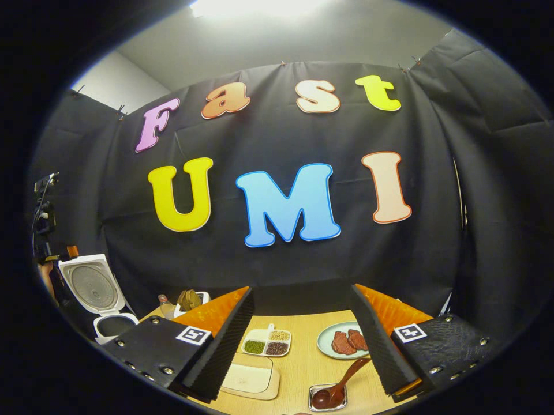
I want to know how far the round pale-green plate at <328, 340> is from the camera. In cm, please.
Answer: 40.4 cm
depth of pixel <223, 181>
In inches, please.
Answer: 26.3 in
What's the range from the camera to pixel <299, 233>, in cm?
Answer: 62.9 cm
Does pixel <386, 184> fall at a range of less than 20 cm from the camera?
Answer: no
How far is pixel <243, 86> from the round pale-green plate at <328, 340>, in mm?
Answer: 1183 mm
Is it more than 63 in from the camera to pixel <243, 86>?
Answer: no
